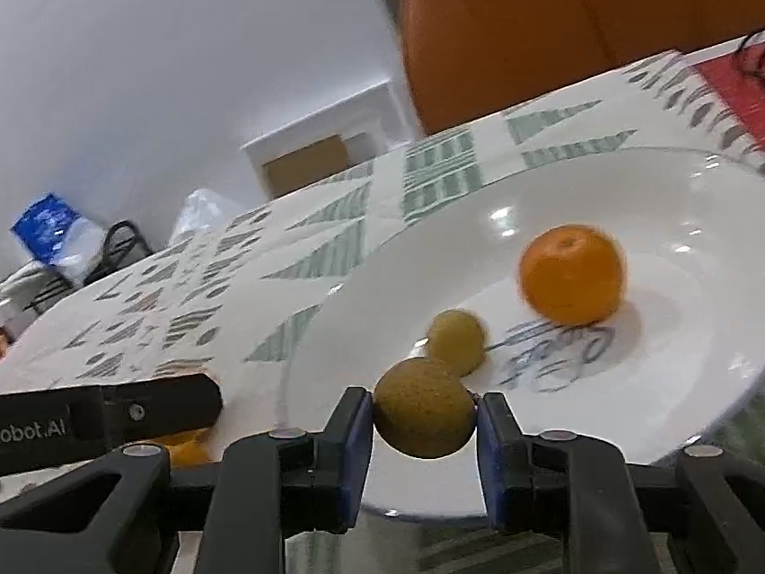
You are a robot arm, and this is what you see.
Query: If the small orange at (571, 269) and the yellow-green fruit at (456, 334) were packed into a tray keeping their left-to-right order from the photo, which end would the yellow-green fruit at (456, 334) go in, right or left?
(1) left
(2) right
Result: 1
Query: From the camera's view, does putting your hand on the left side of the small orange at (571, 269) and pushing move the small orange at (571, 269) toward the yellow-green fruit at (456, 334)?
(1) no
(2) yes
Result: 1
